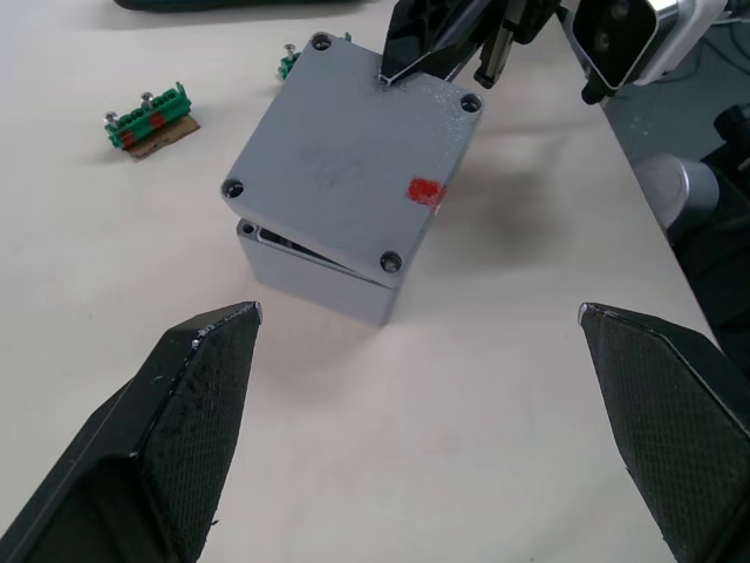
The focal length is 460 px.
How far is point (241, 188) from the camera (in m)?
0.164
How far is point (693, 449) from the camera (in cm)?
6.5
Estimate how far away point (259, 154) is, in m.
0.166
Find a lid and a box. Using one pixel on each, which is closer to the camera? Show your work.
Lid: pixel (350, 154), depth ≈ 16.9 cm
Box: pixel (313, 278), depth ≈ 19.4 cm
Depths: 16.9 < 19.4
Answer: lid
